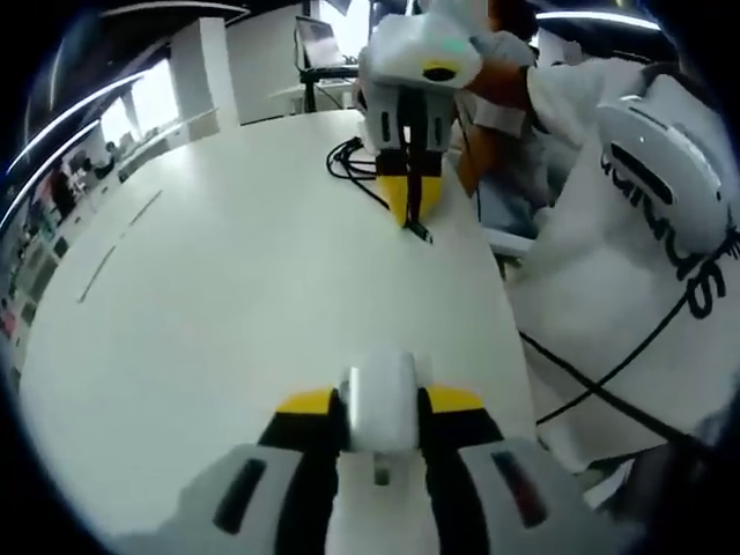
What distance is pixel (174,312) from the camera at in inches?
Pixel (174,312) sits 6.4 inches from the camera.

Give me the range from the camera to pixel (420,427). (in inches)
The camera sees pixel (420,427) at a depth of 3.4 inches.

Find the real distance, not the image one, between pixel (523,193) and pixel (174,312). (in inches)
Measured in 3D, the distance from pixel (523,193) to pixel (174,312) is 35.5 inches.

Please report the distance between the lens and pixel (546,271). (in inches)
Looking through the camera, pixel (546,271) is about 10.6 inches away.

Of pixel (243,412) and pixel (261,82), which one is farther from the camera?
Of pixel (261,82) and pixel (243,412), the one with the larger depth is pixel (261,82).

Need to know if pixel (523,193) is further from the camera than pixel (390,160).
yes

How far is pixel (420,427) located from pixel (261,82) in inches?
Going straight from pixel (420,427) to pixel (261,82) covers 209.0 inches.

